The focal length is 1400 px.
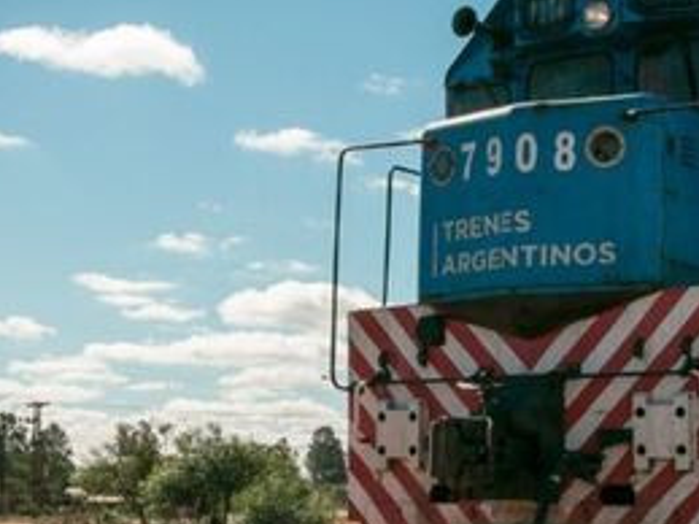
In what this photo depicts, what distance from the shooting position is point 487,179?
8192 millimetres

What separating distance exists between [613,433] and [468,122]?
205 centimetres

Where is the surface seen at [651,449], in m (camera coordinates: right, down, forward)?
(1.60, 1.00, 7.36)

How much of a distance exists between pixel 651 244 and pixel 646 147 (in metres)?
0.55

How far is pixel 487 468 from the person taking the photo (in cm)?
775

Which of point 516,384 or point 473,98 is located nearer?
point 516,384

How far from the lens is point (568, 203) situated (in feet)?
25.8

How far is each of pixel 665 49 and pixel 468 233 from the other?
1875 mm

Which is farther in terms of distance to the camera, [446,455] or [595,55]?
[595,55]

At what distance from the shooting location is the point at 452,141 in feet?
27.7

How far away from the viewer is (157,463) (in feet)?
110

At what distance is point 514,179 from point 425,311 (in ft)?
3.44

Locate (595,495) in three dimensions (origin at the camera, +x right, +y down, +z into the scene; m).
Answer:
(1.35, 1.28, 7.67)

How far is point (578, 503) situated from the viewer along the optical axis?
7.72m

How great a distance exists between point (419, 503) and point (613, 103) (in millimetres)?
2619

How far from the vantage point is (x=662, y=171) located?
7.82 metres

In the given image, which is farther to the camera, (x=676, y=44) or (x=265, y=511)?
(x=265, y=511)

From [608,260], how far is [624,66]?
1.82 metres

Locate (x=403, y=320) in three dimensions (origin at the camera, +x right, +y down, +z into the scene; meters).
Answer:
(0.34, 0.36, 8.69)

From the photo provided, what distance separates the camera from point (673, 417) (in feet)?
24.1

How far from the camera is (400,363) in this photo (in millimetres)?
8671

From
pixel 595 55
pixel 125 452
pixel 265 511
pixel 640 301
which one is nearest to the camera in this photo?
pixel 640 301

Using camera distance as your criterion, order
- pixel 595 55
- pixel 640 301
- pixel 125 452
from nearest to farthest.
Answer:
pixel 640 301 → pixel 595 55 → pixel 125 452
